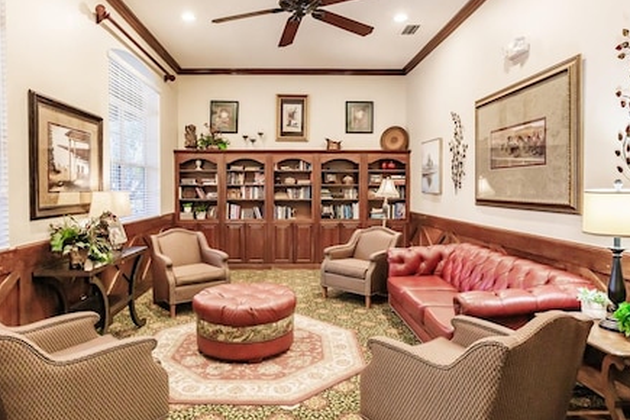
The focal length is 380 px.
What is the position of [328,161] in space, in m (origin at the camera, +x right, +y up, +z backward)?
(0.19, 0.81, -6.37)

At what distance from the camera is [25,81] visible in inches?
102

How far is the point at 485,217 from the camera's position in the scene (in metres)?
4.12

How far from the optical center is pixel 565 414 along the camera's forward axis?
1.74 meters

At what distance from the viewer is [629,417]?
234 centimetres

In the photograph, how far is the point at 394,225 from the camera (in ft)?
20.9

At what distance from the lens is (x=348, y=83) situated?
21.3 ft

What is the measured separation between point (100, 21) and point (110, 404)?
11.2ft

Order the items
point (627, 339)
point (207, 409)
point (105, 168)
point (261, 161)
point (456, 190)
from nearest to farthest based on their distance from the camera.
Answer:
point (627, 339) → point (207, 409) → point (105, 168) → point (456, 190) → point (261, 161)

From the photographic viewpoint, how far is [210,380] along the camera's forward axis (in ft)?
8.87

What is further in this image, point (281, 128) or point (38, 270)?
point (281, 128)

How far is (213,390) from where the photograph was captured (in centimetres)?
257

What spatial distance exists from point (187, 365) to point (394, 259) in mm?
2229

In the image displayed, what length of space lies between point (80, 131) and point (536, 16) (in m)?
4.01

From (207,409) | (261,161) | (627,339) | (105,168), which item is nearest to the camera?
(627,339)

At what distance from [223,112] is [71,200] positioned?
359 centimetres

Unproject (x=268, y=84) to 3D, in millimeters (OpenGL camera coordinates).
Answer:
(-805, 2130, -6416)

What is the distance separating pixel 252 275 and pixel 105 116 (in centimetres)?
303

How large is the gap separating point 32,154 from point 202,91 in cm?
401

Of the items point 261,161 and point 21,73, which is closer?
point 21,73

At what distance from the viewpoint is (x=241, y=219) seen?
20.6 feet

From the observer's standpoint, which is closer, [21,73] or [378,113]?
[21,73]

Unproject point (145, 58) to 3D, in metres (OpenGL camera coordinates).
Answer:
(-2.20, 1.96, -4.81)
